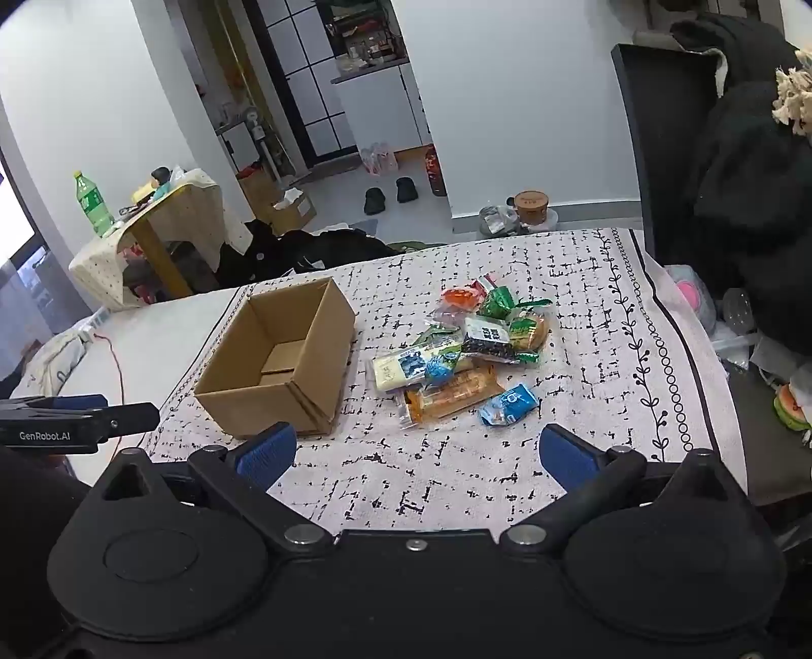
**If the aim is to nudge the small blue packet seen at (506,408) so it ends up further from the green bottle seen at (100,218), should the gripper contact the small blue packet seen at (506,408) on its left or right side from the camera's perspective?**
Left

**If you traced a finger across the picture starting from its right side, would it hit the green bottle seen at (100,218) after the small blue packet seen at (506,408)?**
Yes

**If a depth map placed the small blue packet seen at (506,408) at the distance where the green bottle seen at (100,218) really is, would the mapped distance for the small blue packet seen at (506,408) be too high or too low?**
Too high

**If the camera moved only as far as the green bottle seen at (100,218) is away, would it still fall short of the small blue packet seen at (506,408)?**
No

